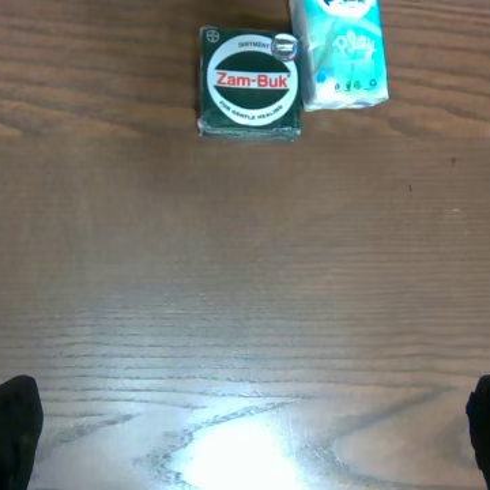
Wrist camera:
The green Zam-Buk box @ (251,90) lies roughly twenty-two centimetres from the fingertips.
Counting only the direction the gripper points, the teal packet @ (338,25) is ahead of the jaw tips by twenty-three centimetres.
The sideways and vertical offset from the gripper's axis to the teal packet @ (338,25) is five centimetres right and eight centimetres up.
